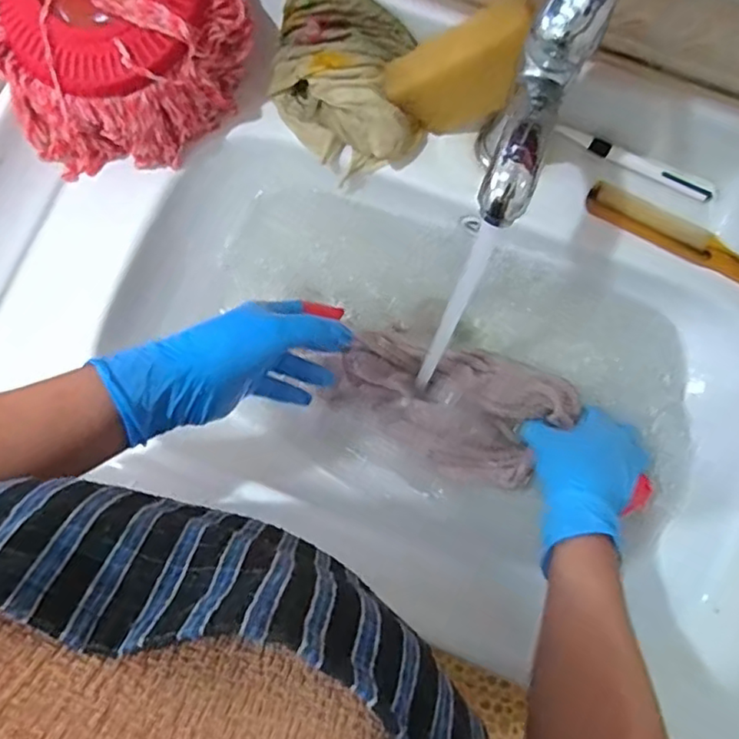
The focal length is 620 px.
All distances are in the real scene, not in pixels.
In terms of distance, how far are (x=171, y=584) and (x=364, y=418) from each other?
360 mm

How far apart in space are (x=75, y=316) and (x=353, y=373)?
9.66 inches

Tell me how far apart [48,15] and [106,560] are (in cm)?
45.1

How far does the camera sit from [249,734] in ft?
0.59

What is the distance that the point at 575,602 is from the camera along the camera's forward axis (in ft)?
1.26

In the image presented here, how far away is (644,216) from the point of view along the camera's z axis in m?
0.54

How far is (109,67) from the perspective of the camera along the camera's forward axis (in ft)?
1.54

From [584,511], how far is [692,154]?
1.043 ft

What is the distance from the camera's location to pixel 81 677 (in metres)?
0.18

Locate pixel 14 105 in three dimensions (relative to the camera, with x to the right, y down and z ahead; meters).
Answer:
(-0.288, -0.215, 0.504)

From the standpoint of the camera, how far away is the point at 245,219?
1.968ft

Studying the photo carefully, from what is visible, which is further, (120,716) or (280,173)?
(280,173)

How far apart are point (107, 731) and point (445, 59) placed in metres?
0.46

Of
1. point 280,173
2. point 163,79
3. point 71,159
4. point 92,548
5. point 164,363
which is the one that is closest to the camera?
point 92,548

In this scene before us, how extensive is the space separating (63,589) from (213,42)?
439 millimetres

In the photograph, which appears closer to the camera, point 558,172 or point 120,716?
point 120,716

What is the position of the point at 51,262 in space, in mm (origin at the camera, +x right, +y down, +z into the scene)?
(-273, -92, 533)

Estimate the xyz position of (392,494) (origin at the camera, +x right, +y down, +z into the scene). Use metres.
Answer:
(0.021, 0.112, 0.555)

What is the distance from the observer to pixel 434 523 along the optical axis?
0.55 meters

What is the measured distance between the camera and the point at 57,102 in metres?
0.49

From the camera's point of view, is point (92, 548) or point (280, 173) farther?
point (280, 173)

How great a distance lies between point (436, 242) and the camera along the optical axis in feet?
1.89

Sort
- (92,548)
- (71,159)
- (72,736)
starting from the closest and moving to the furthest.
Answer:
(72,736)
(92,548)
(71,159)
